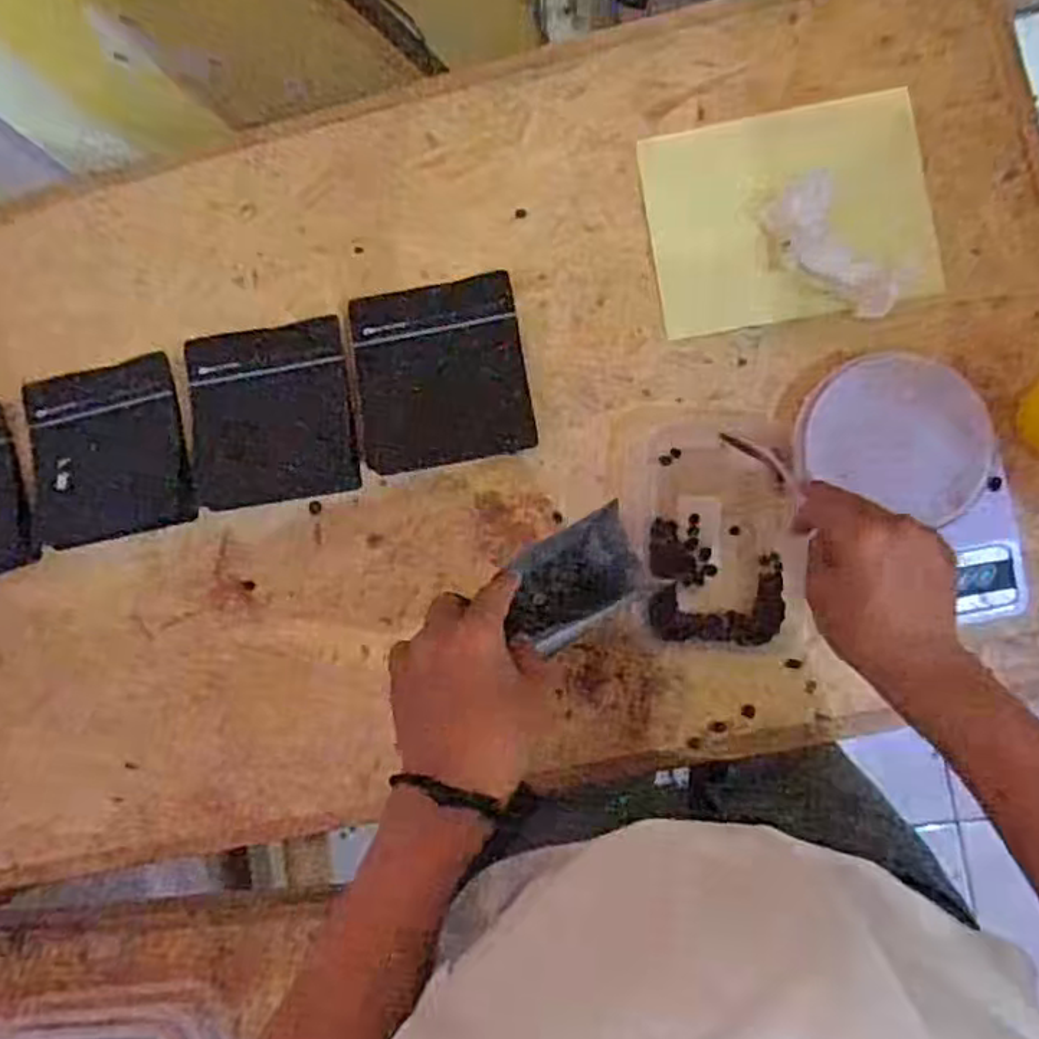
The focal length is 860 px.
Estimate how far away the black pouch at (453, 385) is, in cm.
69.0
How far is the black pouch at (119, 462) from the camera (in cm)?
72.4
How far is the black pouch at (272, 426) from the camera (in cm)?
71.3
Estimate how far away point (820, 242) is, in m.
0.634
